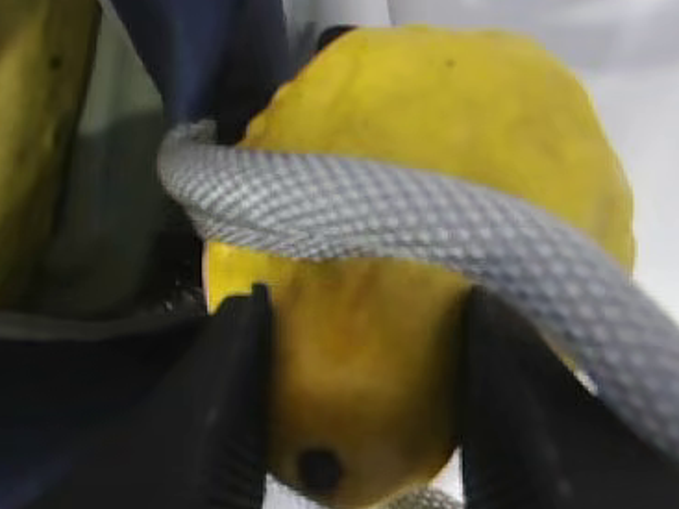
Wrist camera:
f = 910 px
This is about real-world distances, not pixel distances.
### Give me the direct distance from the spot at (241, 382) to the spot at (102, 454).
1.7cm

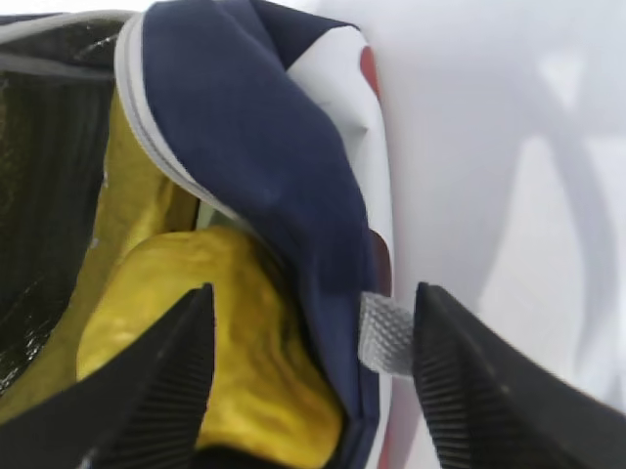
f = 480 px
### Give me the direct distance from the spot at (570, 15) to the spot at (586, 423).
15.9cm

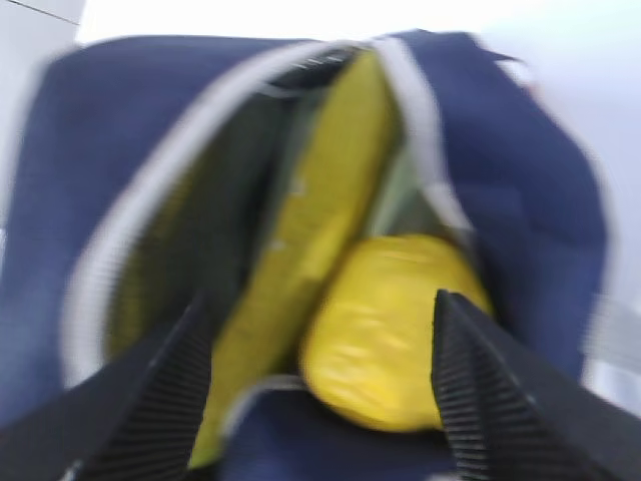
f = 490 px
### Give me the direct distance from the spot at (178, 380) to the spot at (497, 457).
5.9cm

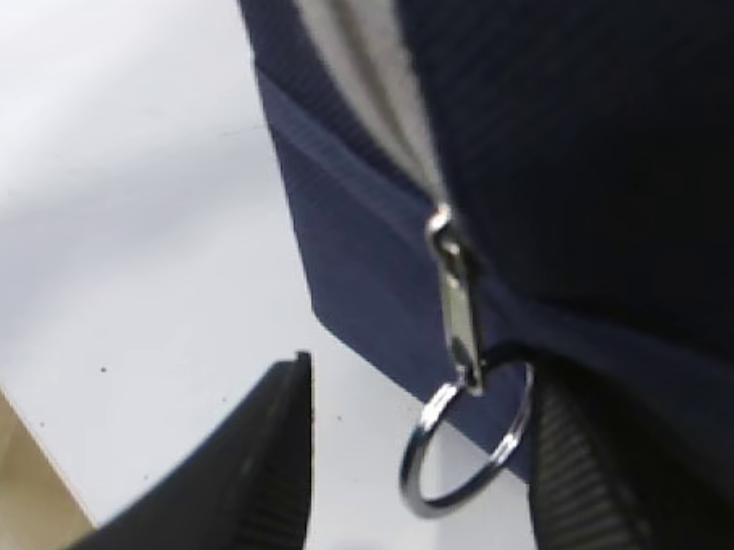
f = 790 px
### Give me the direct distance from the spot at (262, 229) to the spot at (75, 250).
5.9cm

